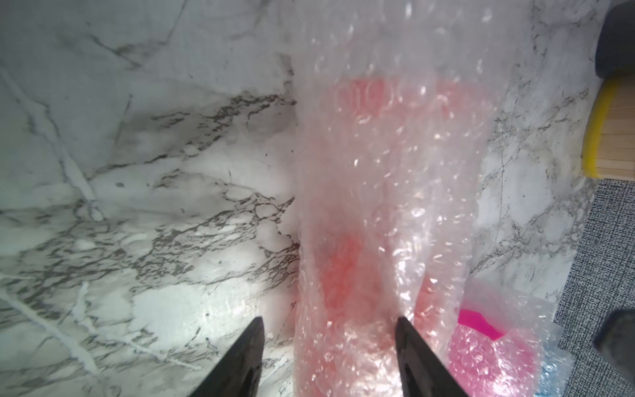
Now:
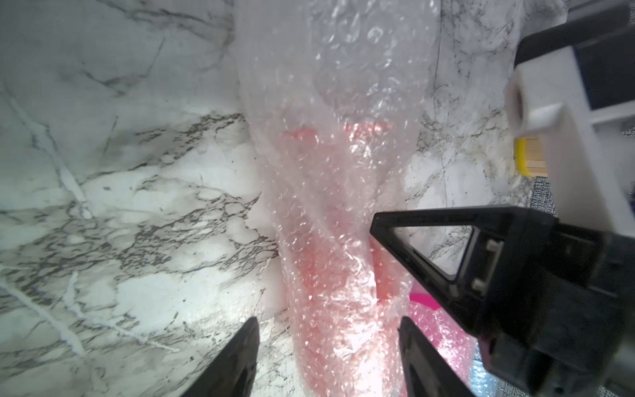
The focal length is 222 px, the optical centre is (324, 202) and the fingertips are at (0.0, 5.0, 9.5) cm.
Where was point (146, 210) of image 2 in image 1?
[165, 211]
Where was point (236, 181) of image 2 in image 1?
[270, 178]
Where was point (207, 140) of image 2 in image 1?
[238, 127]
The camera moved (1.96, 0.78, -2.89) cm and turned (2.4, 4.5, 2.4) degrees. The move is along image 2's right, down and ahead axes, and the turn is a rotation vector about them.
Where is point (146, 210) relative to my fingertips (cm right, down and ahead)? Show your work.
Same point in image 1: (165, 211)
Lens distortion: small
Corrected for the turn = (165, 211) rotated by (-2.4, -4.5, -2.4) degrees = (137, 229)
Shift in y = 229 - 210 = 19 px
Pixels from centre = 229 - 202 = 27 px
Depth = (focal length * move down - pixels from centre * move ahead) / shift = (222 * 0.78 - 27 * (-2.89)) / 19 = (173.16 - (-78.03)) / 19 = 251.19 / 19 = 13.2 cm
Right of the camera = (x - centre x) * depth / focal length = (146 - 324) * 13.2 / 222 = -10.6 cm
Down from the camera = (y - centre y) * depth / focal length = (210 - 202) * 13.2 / 222 = 0.5 cm
From the fingertips = (right, down, depth) - fingertips = (-10.6, 0.5, 13.2) - (0.0, 5.0, 9.5) = (-10.6, -4.5, 3.7) cm
Would the fingertips close on that exact spot? no
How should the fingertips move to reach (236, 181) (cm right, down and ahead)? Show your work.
Same point in image 1: (270, 178)
Lens distortion: small
Corrected for the turn = (270, 178) rotated by (-2.4, -4.5, -2.4) degrees = (251, 190)
Shift in x = 251 - 236 = 15 px
Pixels from centre = 251 - 324 = -73 px
Depth = (focal length * move right - pixels from centre * move ahead) / shift = (222 * 1.96 - (-73) * (-2.89)) / 15 = (435.12 - 210.97) / 15 = 224.15 / 15 = 14.9 cm
Right of the camera = (x - centre x) * depth / focal length = (236 - 324) * 14.9 / 222 = -5.9 cm
Down from the camera = (y - centre y) * depth / focal length = (181 - 202) * 14.9 / 222 = -1.4 cm
From the fingertips = (right, down, depth) - fingertips = (-5.9, -1.4, 14.9) - (0.0, 5.0, 9.5) = (-5.9, -6.4, 5.4) cm
Would the fingertips close on that exact spot? no
